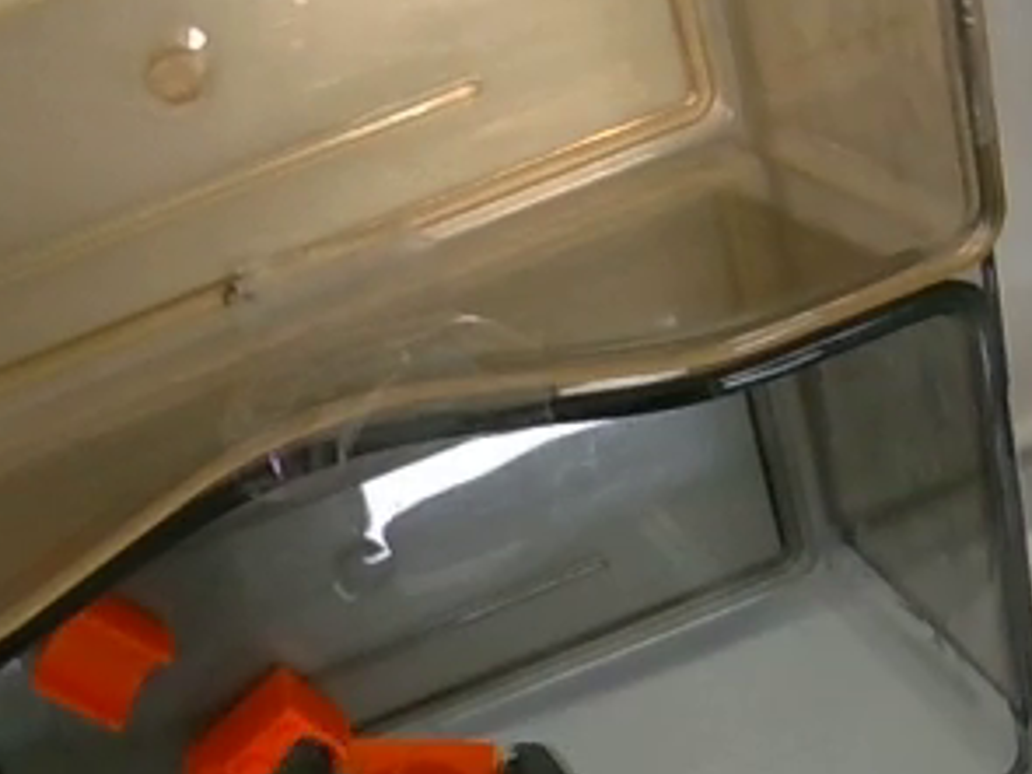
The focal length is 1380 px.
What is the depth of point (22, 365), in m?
0.20
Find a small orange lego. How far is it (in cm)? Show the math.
Pixel: (96, 656)
Edges: (69, 706), (136, 608)
Size in pixels = sqrt((136 - 69)**2 + (706 - 608)**2) = 119 px
True size ~ 1.9 cm
Depth = focal length * true size / size in pixels = 1380 * 1.9 / 119 = 22.0 cm
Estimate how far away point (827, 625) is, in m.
0.23
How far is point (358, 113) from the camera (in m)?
0.19
